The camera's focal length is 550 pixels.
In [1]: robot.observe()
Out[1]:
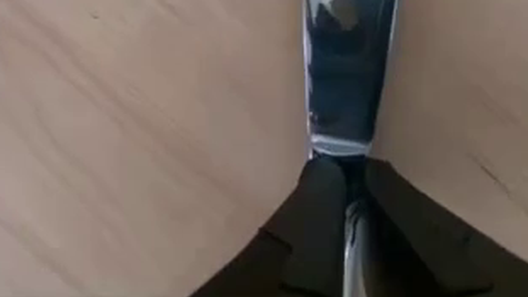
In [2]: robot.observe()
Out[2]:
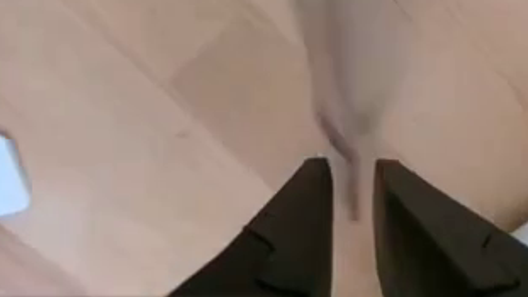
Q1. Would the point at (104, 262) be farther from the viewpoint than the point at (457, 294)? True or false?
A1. true

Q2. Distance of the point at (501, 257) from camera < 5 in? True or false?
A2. true

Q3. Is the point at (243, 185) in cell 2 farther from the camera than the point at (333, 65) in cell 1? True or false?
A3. true

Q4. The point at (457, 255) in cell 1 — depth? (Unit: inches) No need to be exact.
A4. 3

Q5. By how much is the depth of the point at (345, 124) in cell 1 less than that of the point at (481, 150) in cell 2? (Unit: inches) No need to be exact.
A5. 4

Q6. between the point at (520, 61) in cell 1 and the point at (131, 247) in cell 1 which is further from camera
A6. point at (131, 247) in cell 1

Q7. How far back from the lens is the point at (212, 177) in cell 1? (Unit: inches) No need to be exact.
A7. 5

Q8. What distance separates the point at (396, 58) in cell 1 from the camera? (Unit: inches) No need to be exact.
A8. 4

